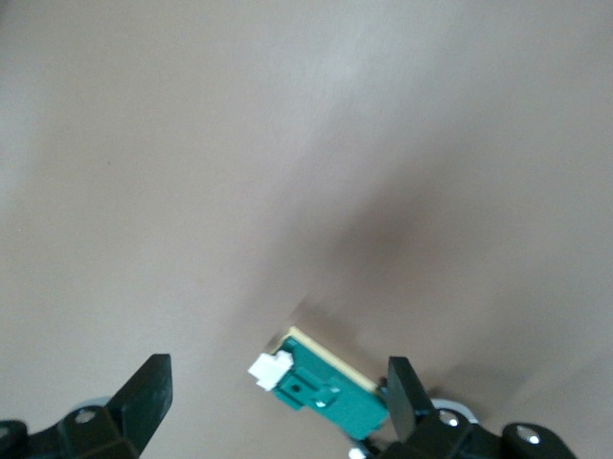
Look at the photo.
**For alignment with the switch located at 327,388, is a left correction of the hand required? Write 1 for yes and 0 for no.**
0

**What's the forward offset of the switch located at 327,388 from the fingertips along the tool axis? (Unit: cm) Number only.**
15.9

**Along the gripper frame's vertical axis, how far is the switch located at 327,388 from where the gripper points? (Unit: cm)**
down by 10.2

